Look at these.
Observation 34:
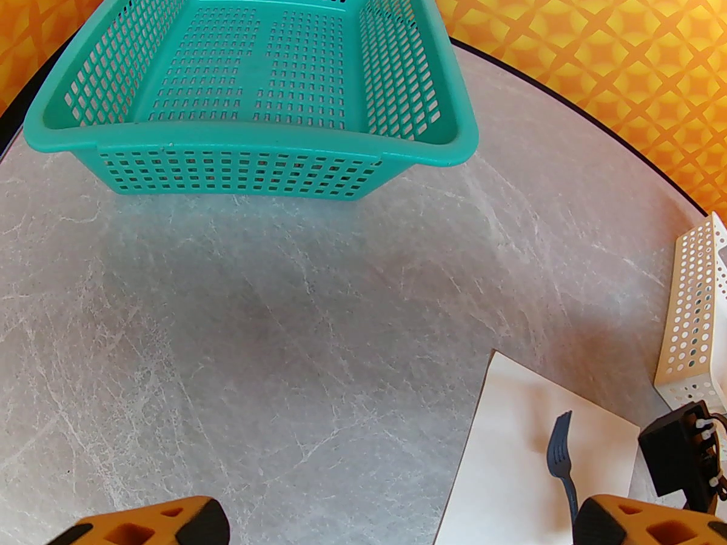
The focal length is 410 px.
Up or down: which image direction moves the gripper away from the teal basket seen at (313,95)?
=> Down
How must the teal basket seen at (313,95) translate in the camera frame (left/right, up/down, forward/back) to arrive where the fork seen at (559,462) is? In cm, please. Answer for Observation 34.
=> Right 19.5 centimetres, then down 30.2 centimetres, then back 2.8 centimetres
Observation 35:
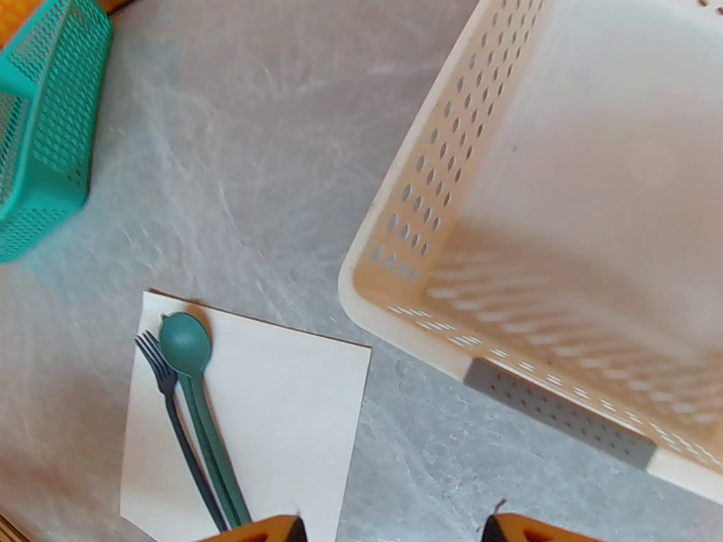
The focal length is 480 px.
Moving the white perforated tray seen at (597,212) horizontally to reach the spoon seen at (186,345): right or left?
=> Left
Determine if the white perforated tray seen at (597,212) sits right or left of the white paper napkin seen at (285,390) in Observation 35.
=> Right
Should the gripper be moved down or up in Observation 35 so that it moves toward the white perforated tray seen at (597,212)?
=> Up
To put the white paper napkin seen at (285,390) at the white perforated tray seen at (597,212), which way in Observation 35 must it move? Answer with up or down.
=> Up
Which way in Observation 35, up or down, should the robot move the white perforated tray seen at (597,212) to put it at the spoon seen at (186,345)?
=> Down
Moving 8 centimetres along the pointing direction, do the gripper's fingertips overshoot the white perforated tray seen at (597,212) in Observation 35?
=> No
